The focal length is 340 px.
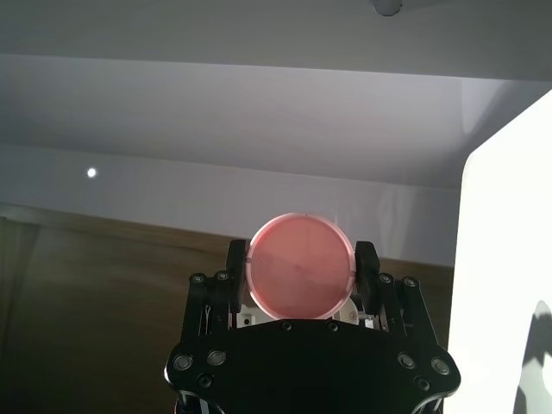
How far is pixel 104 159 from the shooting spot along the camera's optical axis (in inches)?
48.11

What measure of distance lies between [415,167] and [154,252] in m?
0.873

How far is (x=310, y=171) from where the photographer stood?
3.443 ft

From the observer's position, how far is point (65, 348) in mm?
1208

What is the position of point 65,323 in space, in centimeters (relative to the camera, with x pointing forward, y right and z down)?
(121.6, -76.6, 40.5)

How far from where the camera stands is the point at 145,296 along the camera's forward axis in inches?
45.82

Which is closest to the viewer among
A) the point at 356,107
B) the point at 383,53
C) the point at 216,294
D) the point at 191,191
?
the point at 216,294

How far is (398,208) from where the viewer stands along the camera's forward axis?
1.014 meters

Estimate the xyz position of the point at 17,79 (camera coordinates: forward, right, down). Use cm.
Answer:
(80.8, -62.4, -31.4)

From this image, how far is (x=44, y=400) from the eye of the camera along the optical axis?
120.6 centimetres

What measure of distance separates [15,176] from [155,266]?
0.686 metres

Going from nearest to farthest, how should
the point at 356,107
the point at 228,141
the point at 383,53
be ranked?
the point at 383,53
the point at 356,107
the point at 228,141

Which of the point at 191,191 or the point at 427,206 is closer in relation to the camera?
the point at 427,206

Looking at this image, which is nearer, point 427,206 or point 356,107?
point 356,107

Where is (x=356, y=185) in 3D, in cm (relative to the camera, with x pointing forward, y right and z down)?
(104.7, 24.2, -7.9)

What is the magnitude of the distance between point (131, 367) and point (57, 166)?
30.75 inches

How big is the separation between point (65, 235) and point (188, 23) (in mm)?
956

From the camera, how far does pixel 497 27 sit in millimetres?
580

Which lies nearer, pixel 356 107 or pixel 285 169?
pixel 356 107

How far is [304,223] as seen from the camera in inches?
6.89

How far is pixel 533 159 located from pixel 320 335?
1.718ft

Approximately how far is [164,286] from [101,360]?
351mm

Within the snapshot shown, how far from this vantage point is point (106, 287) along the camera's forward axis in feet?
3.925
